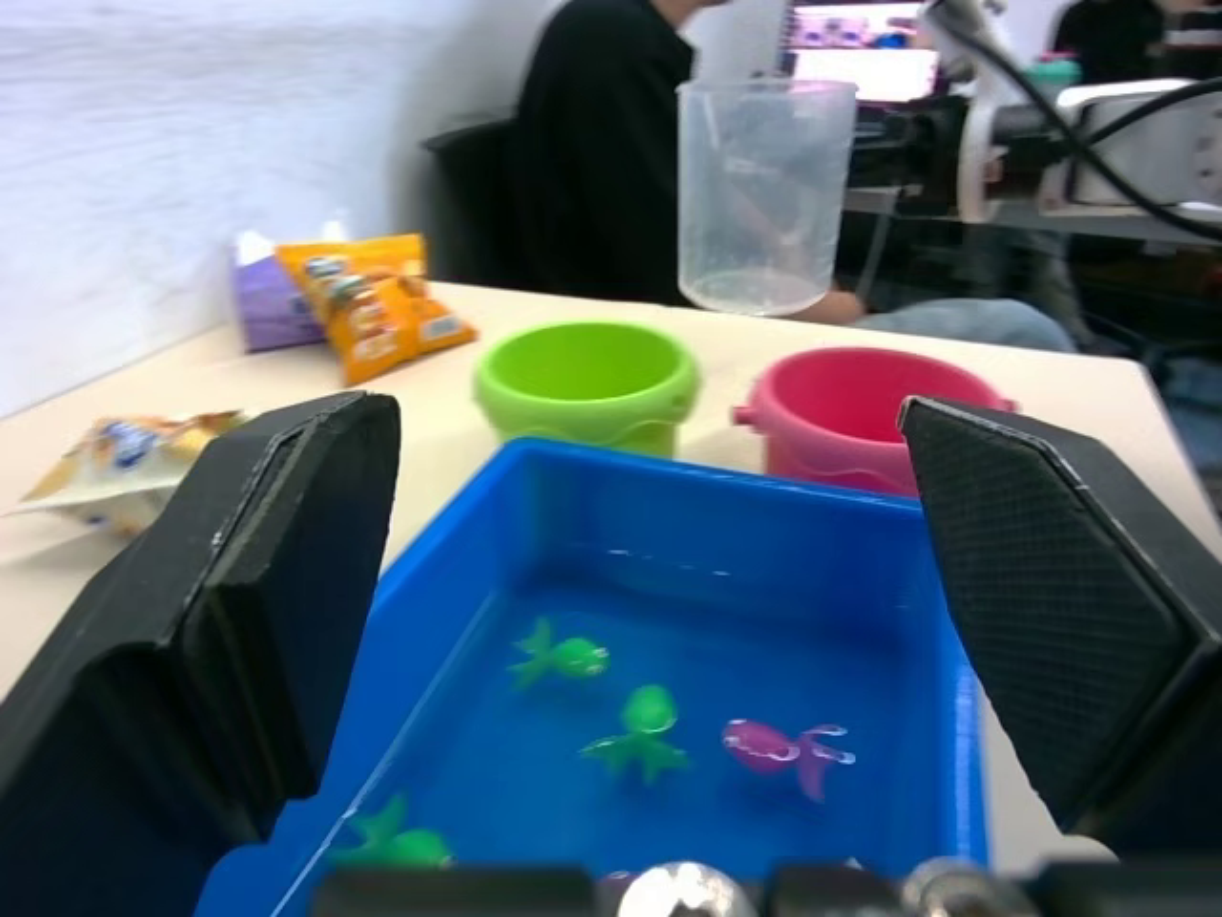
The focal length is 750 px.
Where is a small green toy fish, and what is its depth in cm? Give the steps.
Position in the image: (652, 715)
Endpoints: (621, 719), (676, 767)
Size in pixels = sqrt((676 - 621)^2 + (767 - 719)^2) = 73 px
Physical size: about 2.7 cm
Distance from the camera = focal length * physical size / size in pixels = 750 * 2.7 / 73 = 27.7 cm
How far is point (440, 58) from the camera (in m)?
0.930
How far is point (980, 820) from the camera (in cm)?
18.2
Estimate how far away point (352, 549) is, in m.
0.078
